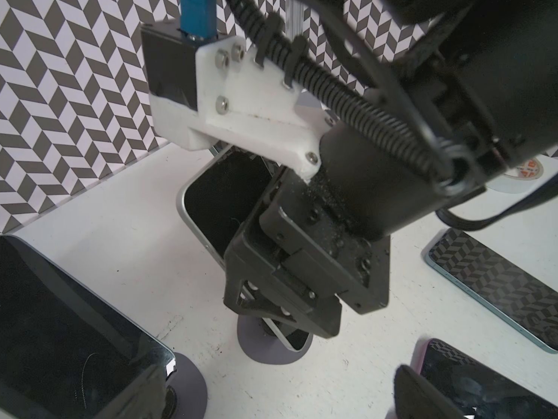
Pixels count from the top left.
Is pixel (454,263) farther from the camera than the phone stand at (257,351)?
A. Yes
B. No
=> A
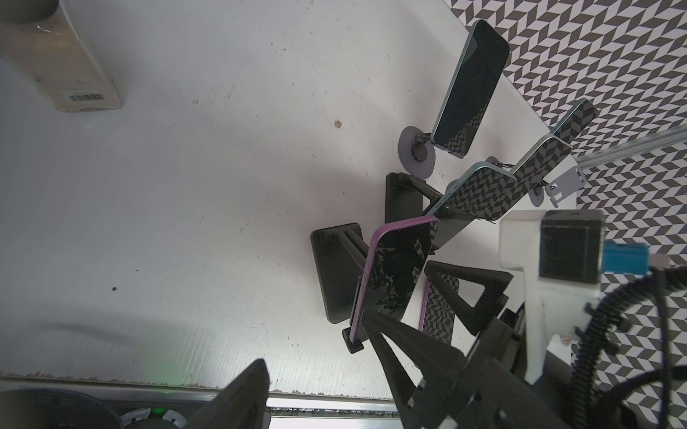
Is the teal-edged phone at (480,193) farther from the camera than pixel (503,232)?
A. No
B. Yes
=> B
